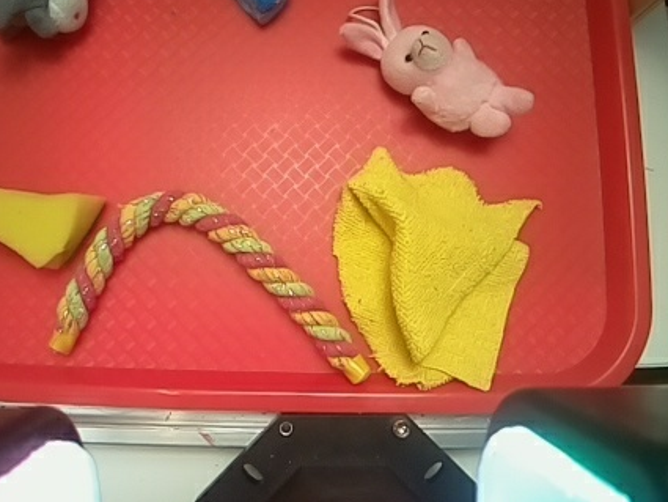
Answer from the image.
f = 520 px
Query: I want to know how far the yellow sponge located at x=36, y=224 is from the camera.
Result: About 26.1 cm from the camera.
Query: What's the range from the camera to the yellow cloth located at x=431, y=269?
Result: Roughly 29.0 cm.
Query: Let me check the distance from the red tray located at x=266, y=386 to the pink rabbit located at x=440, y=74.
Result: They're about 19.9 cm apart.
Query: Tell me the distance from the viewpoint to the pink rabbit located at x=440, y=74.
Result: Maybe 29.6 cm.
